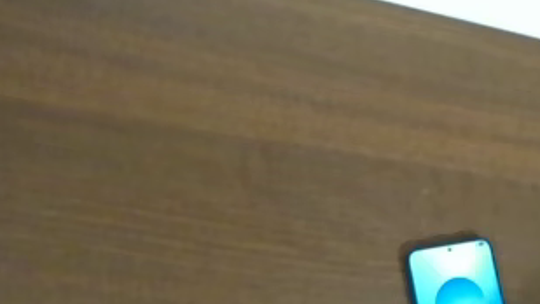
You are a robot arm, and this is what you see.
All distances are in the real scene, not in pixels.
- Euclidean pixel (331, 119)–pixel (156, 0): 0.169 m
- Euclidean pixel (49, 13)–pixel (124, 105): 0.092 m
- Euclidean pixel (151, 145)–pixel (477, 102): 0.282 m
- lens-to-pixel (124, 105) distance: 0.453 m
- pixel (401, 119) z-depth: 0.479 m
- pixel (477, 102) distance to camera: 0.494 m
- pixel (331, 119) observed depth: 0.471 m
